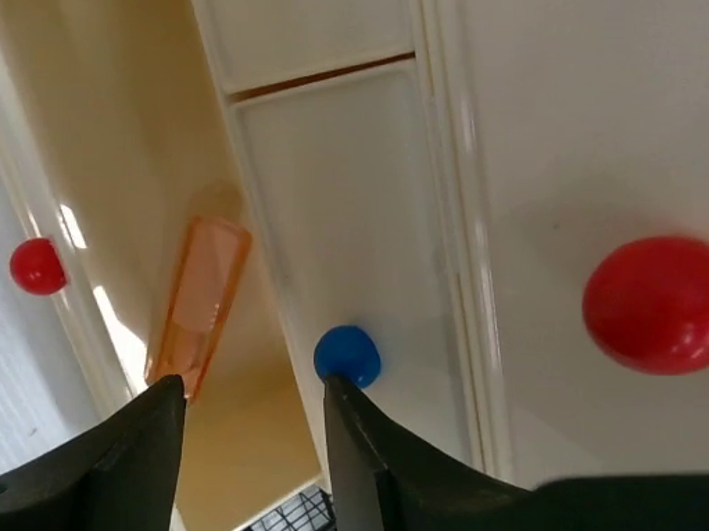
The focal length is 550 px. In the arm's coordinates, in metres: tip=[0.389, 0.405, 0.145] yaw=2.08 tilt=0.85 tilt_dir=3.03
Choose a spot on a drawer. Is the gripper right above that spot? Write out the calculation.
Drawer: at (272, 31)
Going straight down, the gripper lands at: (122, 313)
Gap right in the picture ≈ 0.003 m
Gap up in the picture ≈ 0.088 m
Picture right, in the arm's axes = (cos(yaw), sin(yaw)) = (cos(2.08), sin(2.08)) = (-0.487, 0.873)
Picture up, in the arm's axes = (-sin(yaw), cos(yaw)) = (-0.873, -0.487)
Move = gap right * picture right + gap up * picture up = 0.003 * (-0.487, 0.873) + 0.088 * (-0.873, -0.487) = (-0.078, -0.040) m
New position = tip + move = (0.389, 0.405) + (-0.078, -0.040) = (0.311, 0.365) m
Length of the move = sqrt((-0.078)^2 + (-0.040)^2) = 0.088 m
Lined up (within 0.02 m)? 0.088 >= 0.02, so no
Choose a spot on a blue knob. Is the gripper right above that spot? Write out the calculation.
Blue knob: at (346, 351)
Going straight down, the gripper lands at: (122, 313)
Gap right in the picture ≈ 0.023 m
Gap up in the picture ≈ 0.008 m (measured parallel to the ground, though from here the point appears below the landing spot)
Picture right, in the arm's axes = (cos(yaw), sin(yaw)) = (cos(2.08), sin(2.08)) = (-0.487, 0.873)
Picture up, in the arm's axes = (-sin(yaw), cos(yaw)) = (-0.873, -0.487)
Move = gap right * picture right + gap up * picture up = 0.023 * (-0.487, 0.873) + 0.008 * (-0.873, -0.487) = (-0.018, 0.016) m
New position = tip + move = (0.389, 0.405) + (-0.018, 0.016) = (0.371, 0.421) m
Length of the move = sqrt((-0.018)^2 + 0.016^2) = 0.024 m
Lined up (within 0.02 m)? 0.024 >= 0.02, so no
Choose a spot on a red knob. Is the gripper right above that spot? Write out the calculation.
Red knob: at (648, 302)
Going straight down, the gripper lands at: (122, 313)
Gap right in the picture ≈ 0.008 m
Gap up in the picture ≈ 0.035 m
Picture right, in the arm's axes = (cos(yaw), sin(yaw)) = (cos(2.08), sin(2.08)) = (-0.487, 0.873)
Picture up, in the arm's axes = (-sin(yaw), cos(yaw)) = (-0.873, -0.487)
Move = gap right * picture right + gap up * picture up = 0.008 * (-0.487, 0.873) + 0.035 * (-0.873, -0.487) = (-0.034, -0.010) m
New position = tip + move = (0.389, 0.405) + (-0.034, -0.010) = (0.355, 0.395) m
Length of the move = sqrt((-0.034)^2 + (-0.010)^2) = 0.035 m
Lined up (within 0.02 m)? 0.035 >= 0.02, so no
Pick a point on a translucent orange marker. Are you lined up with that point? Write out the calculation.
Translucent orange marker: at (217, 243)
Going straight down, the gripper lands at: (122, 313)
Gap right in the picture ≈ 0.040 m
Gap up in the picture ≈ 0.029 m
Picture right, in the arm's axes = (cos(yaw), sin(yaw)) = (cos(2.08), sin(2.08)) = (-0.487, 0.873)
Picture up, in the arm's axes = (-sin(yaw), cos(yaw)) = (-0.873, -0.487)
Move = gap right * picture right + gap up * picture up = 0.040 * (-0.487, 0.873) + 0.029 * (-0.873, -0.487) = (-0.045, 0.021) m
New position = tip + move = (0.389, 0.405) + (-0.045, 0.021) = (0.344, 0.426) m
Length of the move = sqrt((-0.045)^2 + 0.021^2) = 0.050 m
Lined up (within 0.02 m)? 0.050 >= 0.02, so no
